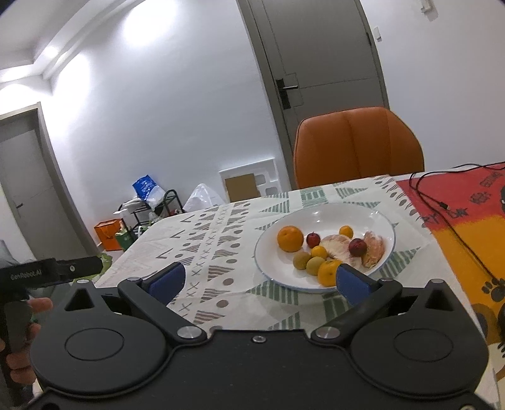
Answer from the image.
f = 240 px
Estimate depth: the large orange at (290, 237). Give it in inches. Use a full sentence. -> The large orange at (290, 237) is at a depth of 14 inches.
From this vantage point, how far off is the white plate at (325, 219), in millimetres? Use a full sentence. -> Looking through the camera, the white plate at (325, 219) is about 402 millimetres away.
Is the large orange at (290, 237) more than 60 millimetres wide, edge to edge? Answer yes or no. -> no
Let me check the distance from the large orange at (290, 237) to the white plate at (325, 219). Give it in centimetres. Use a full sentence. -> The direct distance between the large orange at (290, 237) and the white plate at (325, 219) works out to 8 centimetres.
